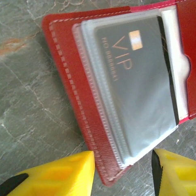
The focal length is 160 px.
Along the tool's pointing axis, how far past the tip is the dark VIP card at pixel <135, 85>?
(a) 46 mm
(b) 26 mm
(b)
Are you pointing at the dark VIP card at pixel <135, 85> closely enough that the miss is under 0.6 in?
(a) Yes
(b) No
(b)
